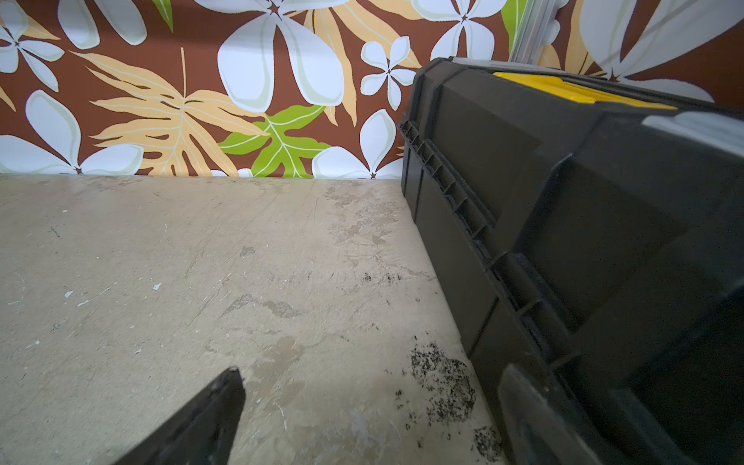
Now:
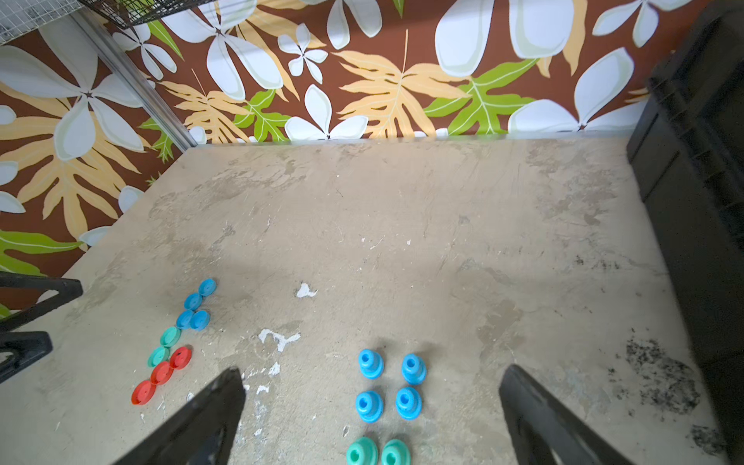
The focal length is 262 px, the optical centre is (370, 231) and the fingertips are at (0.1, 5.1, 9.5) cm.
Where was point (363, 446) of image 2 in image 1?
out of view
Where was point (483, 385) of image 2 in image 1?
out of view
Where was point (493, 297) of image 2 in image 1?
[268, 338]
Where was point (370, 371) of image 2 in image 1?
out of view
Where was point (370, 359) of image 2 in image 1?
out of view
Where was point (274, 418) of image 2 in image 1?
out of view
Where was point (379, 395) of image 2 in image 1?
out of view
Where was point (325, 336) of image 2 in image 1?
out of view
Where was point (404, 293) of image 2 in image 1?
[119, 365]
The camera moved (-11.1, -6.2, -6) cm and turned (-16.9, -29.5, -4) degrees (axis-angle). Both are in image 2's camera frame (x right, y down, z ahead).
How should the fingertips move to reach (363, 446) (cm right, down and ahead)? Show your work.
Match in image 1: out of view, so can't triangulate
Estimated depth ≈ 23.1 cm
Right of the camera ≈ -0.6 cm
Down from the camera ≈ 17.8 cm
Offset = (right, down, depth) - fingertips = (-0.6, 17.8, 23.1) - (0.1, 5.1, 9.5) = (-0.7, 12.7, 13.6) cm
Would the fingertips close on that exact spot? no
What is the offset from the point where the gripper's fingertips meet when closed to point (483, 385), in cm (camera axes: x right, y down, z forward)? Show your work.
Match in image 1: out of view, so can't triangulate
Estimated depth ≈ 26.2 cm
Right of the camera ≈ 11.3 cm
Down from the camera ≈ 14.4 cm
Offset = (right, down, depth) - fingertips = (11.3, 14.4, 26.2) - (0.1, 5.1, 9.5) = (11.2, 9.3, 16.7) cm
Would the fingertips close on that exact spot? no
